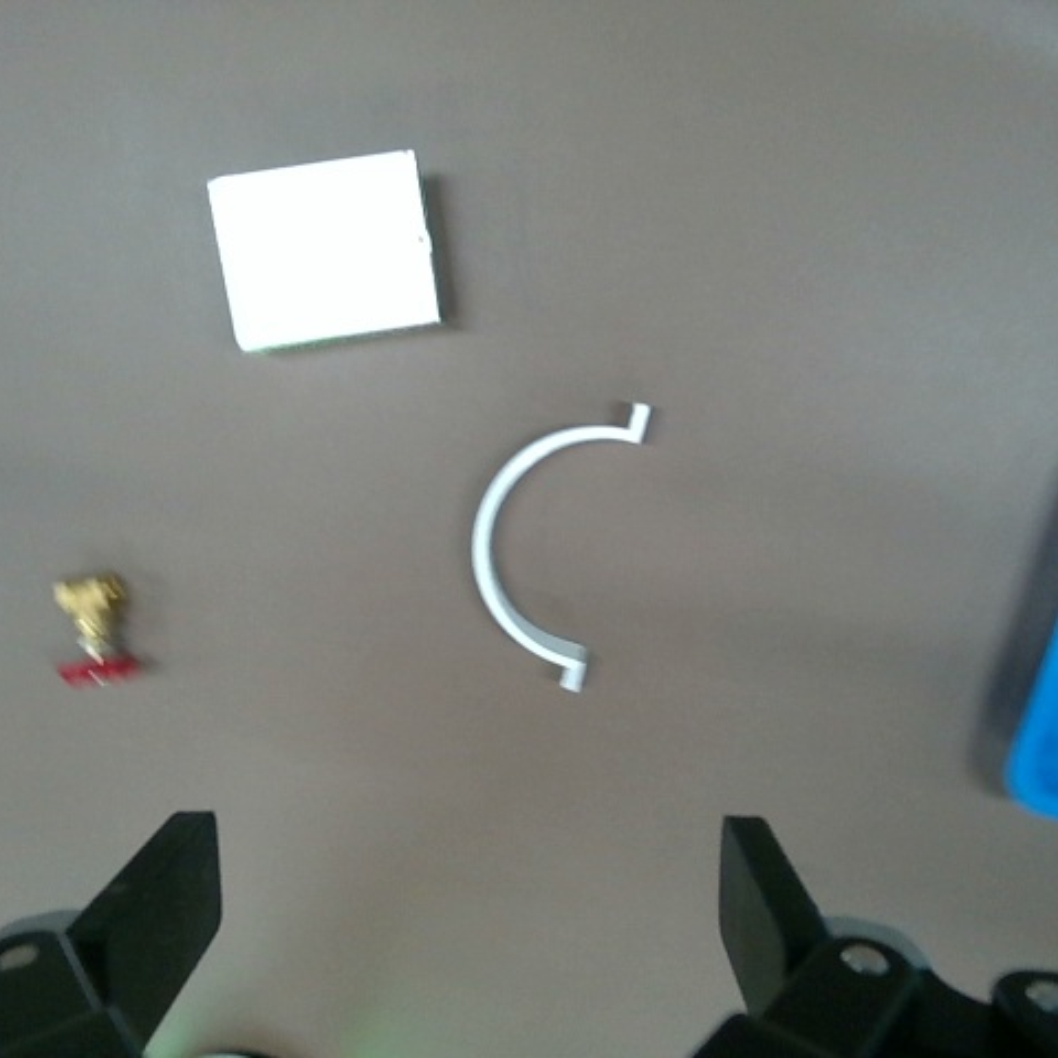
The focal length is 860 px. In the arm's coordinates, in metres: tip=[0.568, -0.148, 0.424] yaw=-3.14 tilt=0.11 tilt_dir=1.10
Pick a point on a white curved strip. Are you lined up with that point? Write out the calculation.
White curved strip: pixel (538, 640)
Where the gripper would land: (538, 515)
Offset right in the image ≈ 0.000 m
Offset up in the image ≈ -0.085 m
Image right, in the arm's axes = (cos(yaw), sin(yaw)) = (cos(-3.14), sin(-3.14)) = (-1.000, -0.002)
Image up, in the arm's axes = (-sin(yaw), cos(yaw)) = (0.002, -1.000)
Move = offset right · image right + offset up · image up = 0.000 · (-1.000, -0.002) + (-0.085) · (0.002, -1.000) = (0.000, 0.085) m
Target = tip + move = (0.568, -0.148) + (0.000, 0.085) = (0.568, -0.063) m
Length of the move = √(0.000² + 0.085²) = 0.085 m
Lined up (within 0.02 m)? 0.085 ≥ 0.02, so no
